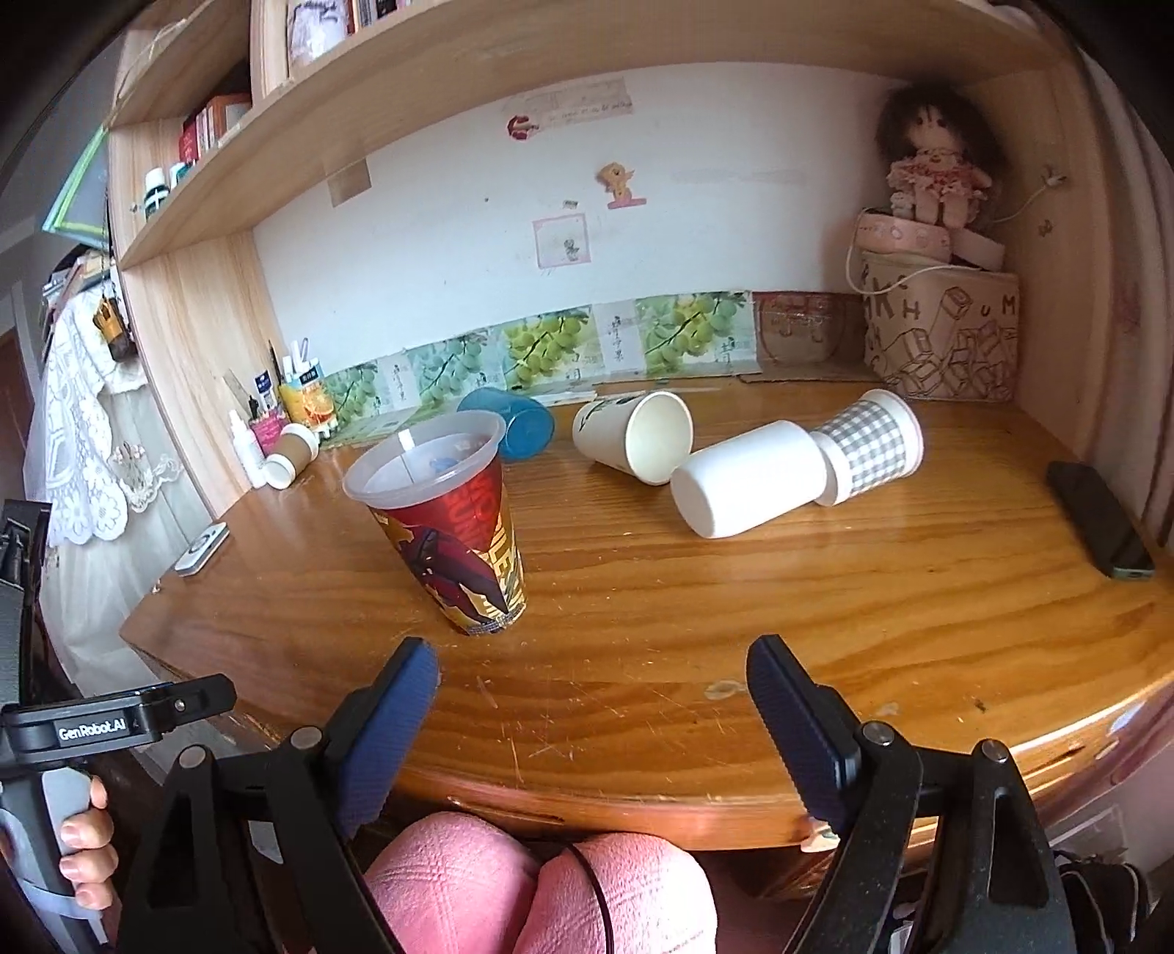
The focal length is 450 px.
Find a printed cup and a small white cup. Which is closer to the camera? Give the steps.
Printed cup: at (430, 485), depth ~ 18.9 cm
Small white cup: at (642, 435), depth ~ 33.6 cm
Depths: 18.9 < 33.6
Closer: printed cup
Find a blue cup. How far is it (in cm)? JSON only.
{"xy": [527, 422], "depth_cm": 41.9}
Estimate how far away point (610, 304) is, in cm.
56.3
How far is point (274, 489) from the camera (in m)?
0.557
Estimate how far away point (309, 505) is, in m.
0.476
